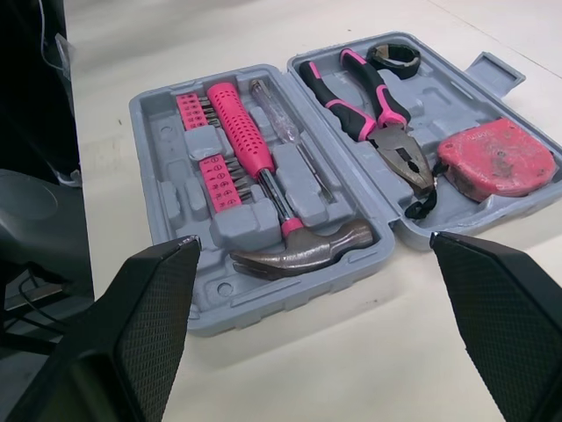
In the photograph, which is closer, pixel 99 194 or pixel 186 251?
pixel 186 251

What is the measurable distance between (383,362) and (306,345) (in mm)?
36

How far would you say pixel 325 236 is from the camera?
196 mm

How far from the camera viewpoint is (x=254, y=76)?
0.950 feet

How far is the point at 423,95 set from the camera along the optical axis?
0.914ft

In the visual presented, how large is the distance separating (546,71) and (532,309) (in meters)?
0.347

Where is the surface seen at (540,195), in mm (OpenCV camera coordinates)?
(150, -9, 203)

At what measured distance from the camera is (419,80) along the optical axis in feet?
0.962

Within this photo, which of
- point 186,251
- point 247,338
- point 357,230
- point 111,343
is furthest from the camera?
point 357,230

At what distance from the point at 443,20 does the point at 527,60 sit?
0.346 ft

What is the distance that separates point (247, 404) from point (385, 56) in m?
0.297

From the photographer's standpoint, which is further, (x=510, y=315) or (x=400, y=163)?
(x=400, y=163)

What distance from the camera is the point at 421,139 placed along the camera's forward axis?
9.54 inches

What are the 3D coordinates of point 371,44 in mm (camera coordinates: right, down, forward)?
(79, -153, 316)

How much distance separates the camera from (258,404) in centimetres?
15.2

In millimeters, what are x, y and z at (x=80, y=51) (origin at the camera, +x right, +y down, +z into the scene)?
(-218, -170, 366)

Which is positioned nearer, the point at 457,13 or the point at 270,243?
the point at 270,243

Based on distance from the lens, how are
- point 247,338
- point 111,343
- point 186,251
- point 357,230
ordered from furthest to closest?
point 357,230
point 247,338
point 186,251
point 111,343

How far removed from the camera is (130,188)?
0.778ft

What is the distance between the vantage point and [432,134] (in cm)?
24.5

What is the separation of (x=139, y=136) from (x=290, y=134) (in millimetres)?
106

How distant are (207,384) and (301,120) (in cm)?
18.0

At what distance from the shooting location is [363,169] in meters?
0.222
